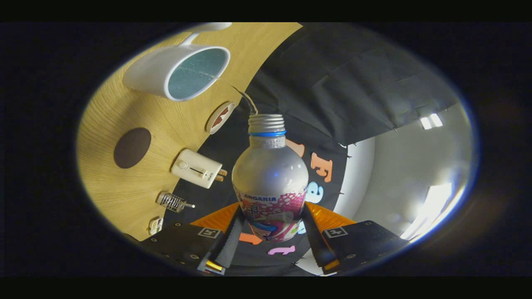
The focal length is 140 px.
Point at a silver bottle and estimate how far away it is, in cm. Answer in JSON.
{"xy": [270, 173], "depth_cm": 9.5}
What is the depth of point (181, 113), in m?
0.281
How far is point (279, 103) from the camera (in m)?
0.879
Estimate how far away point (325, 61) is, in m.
0.513
